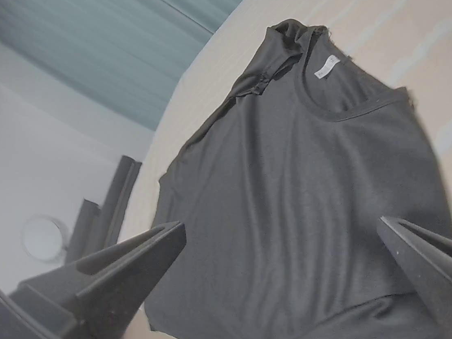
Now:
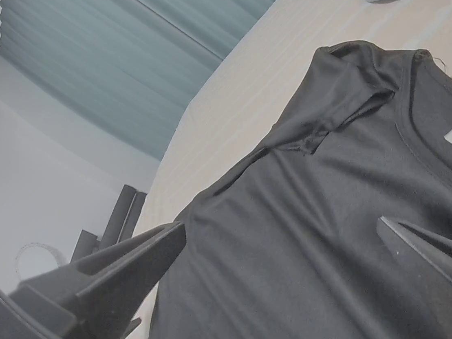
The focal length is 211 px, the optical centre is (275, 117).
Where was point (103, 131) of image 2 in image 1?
[100, 106]
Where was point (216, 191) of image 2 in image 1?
[197, 138]
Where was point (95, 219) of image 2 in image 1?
[95, 190]
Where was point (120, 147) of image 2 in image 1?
[116, 120]
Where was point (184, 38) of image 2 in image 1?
[176, 13]
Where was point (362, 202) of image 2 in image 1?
[275, 124]
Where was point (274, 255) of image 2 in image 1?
[227, 166]
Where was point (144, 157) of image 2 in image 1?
[140, 128]
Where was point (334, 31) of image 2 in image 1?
[290, 12]
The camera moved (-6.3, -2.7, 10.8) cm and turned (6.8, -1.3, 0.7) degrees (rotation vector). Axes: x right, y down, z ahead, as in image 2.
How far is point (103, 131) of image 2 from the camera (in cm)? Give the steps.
Match in image 1: (100, 106)
Lens distortion: too large to triangulate
Estimated depth: about 202.6 cm
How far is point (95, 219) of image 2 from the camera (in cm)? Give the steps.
Match in image 1: (95, 190)
Lens distortion: too large to triangulate
Estimated depth: about 159.4 cm
